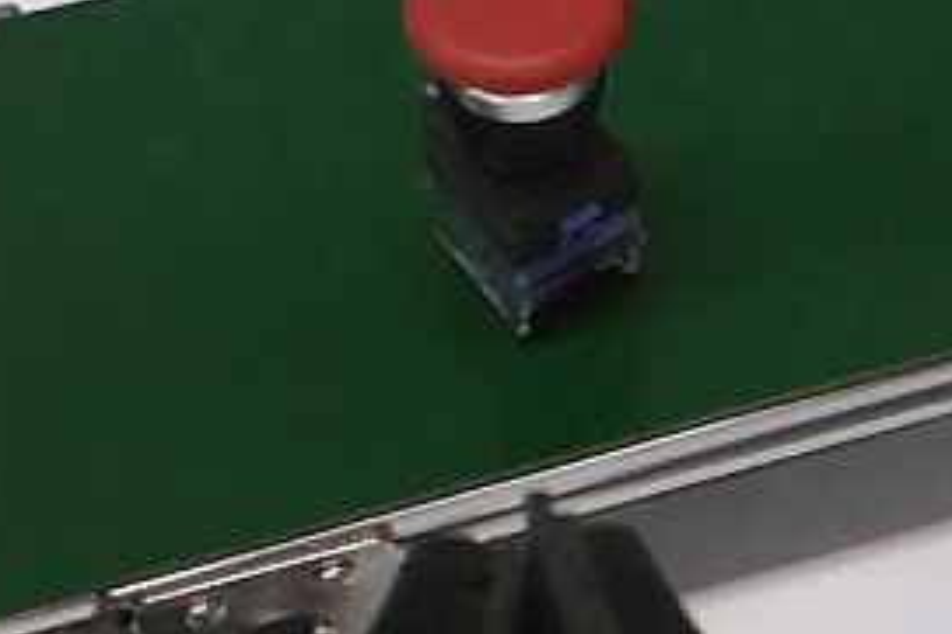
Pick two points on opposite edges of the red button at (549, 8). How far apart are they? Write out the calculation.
Real span: about 3.7 cm
Endpoints: (404, 8), (631, 8)
Apparent span = 631 - 404 = 227 px
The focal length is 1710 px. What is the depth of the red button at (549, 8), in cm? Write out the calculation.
Distance from the camera = focal length * real span / apparent span = 1710 * 3.7 / 227 = 27.9 cm
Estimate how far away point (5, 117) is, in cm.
38.1
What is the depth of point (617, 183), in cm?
30.6
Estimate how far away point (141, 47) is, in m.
0.391
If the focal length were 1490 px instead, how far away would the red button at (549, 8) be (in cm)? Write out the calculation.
Distance from the camera = focal length * real span / apparent span = 1490 * 3.7 / 227 = 24.3 cm
